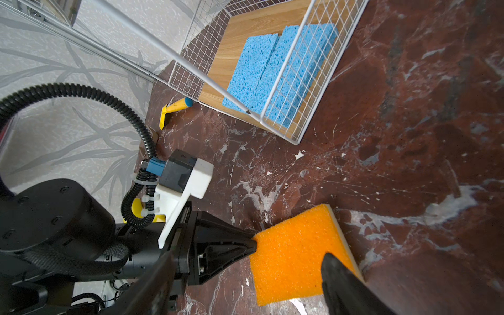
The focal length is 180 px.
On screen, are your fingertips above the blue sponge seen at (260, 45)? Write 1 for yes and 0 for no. 0.
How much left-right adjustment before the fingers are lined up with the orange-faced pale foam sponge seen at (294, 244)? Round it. Looks like 5 centimeters right.
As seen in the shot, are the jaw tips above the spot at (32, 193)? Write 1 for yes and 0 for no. 0.
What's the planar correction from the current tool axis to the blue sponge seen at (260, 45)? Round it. Move the gripper 3 centimeters right and 11 centimeters up.
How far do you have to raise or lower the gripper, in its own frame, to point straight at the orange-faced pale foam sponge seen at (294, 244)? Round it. The gripper should go 7 centimeters down.
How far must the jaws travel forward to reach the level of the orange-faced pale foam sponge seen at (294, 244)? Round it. That'd be 7 centimeters.
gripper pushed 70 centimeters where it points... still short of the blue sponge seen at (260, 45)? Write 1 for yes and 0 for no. 0
